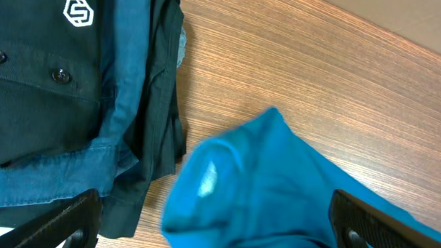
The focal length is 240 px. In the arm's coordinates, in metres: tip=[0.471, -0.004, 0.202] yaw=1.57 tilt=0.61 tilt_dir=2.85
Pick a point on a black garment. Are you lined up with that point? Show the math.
Black garment: at (28, 66)
Where the gripper would land if it went straight down: (183, 163)
Error right in the image ~ -0.118 m
Error up in the image ~ 0.075 m
Image right, in the arm's axes = (cos(yaw), sin(yaw)) = (cos(1.57), sin(1.57)) = (0.001, 1.000)
Image up, in the arm's axes = (-sin(yaw), cos(yaw)) = (-1.000, 0.001)
Move = error right * image right + error up * image up = -0.118 * (0.001, 1.000) + 0.075 * (-1.000, 0.001) = (-0.075, -0.118) m
Goal = tip + move = (0.471, -0.004) + (-0.075, -0.118) = (0.396, -0.122) m
Distance to move = sqrt((-0.075)**2 + (-0.118)**2) = 0.140 m
Lined up (within 0.02 m)? 0.140 >= 0.02, so no
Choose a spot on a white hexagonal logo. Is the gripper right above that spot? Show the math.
White hexagonal logo: at (78, 12)
Where the gripper would land if it went straight down: (183, 163)
Error right in the image ~ -0.094 m
Error up in the image ~ 0.126 m
Image right, in the arm's axes = (cos(yaw), sin(yaw)) = (cos(1.57), sin(1.57)) = (0.001, 1.000)
Image up, in the arm's axes = (-sin(yaw), cos(yaw)) = (-1.000, 0.001)
Move = error right * image right + error up * image up = -0.094 * (0.001, 1.000) + 0.126 * (-1.000, 0.001) = (-0.126, -0.094) m
Goal = tip + move = (0.471, -0.004) + (-0.126, -0.094) = (0.345, -0.098) m
Distance to move = sqrt((-0.126)**2 + (-0.094)**2) = 0.157 m
Lined up (within 0.02 m)? 0.157 >= 0.02, so no
